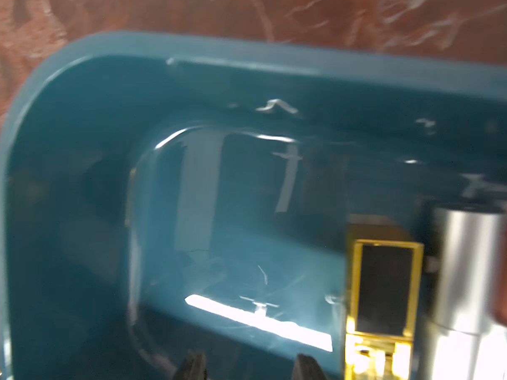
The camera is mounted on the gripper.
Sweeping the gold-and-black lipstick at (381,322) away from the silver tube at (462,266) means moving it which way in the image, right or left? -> left
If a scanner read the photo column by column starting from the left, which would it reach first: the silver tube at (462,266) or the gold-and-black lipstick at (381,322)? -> the gold-and-black lipstick
